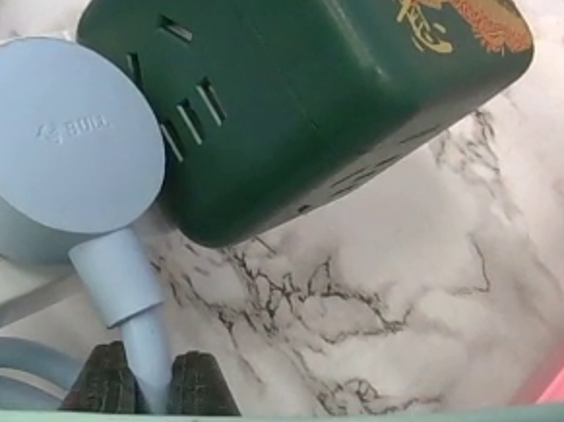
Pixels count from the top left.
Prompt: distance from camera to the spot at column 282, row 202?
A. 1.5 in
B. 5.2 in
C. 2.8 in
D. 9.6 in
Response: B. 5.2 in

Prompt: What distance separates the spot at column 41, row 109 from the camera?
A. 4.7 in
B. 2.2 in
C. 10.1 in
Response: A. 4.7 in

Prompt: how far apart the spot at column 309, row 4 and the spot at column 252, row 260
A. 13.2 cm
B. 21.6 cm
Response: A. 13.2 cm

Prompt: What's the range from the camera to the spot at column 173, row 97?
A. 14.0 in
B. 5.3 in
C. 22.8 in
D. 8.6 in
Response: B. 5.3 in

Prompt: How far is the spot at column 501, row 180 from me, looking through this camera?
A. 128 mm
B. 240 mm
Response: B. 240 mm

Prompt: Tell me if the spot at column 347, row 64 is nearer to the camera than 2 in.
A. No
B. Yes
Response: A. No

